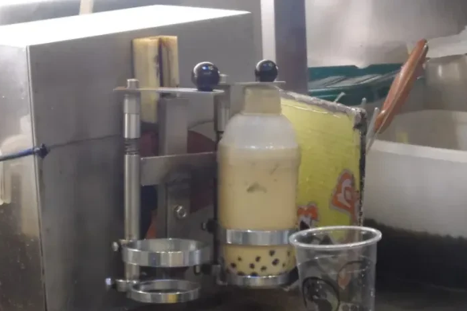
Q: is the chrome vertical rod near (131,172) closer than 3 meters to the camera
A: Yes.
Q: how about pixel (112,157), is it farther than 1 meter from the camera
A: Yes.
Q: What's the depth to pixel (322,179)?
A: Roughly 1.62 meters.
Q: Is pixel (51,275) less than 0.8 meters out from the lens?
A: No.
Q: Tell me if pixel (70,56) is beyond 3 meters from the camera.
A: No.
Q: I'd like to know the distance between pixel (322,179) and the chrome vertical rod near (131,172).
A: Roughly 0.26 meters.
